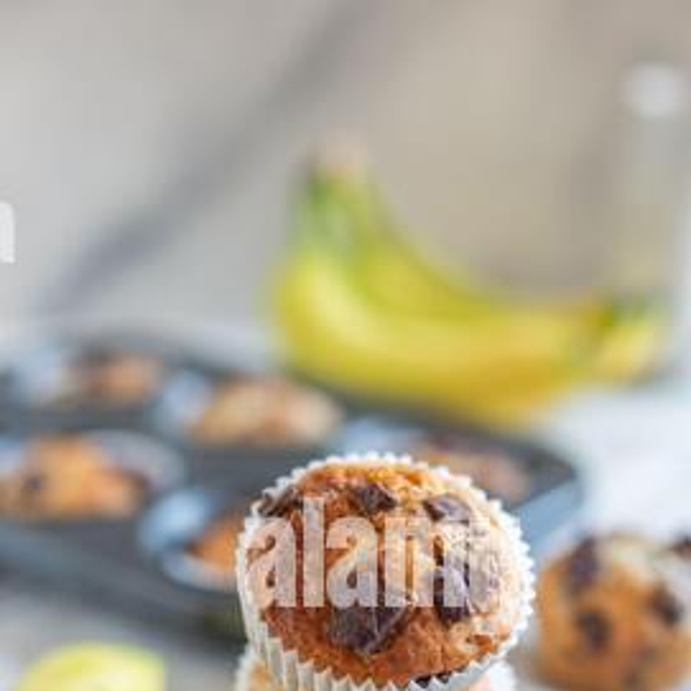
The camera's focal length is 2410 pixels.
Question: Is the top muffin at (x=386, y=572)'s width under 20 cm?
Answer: Yes.

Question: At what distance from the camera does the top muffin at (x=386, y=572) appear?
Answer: ~58.4 cm.

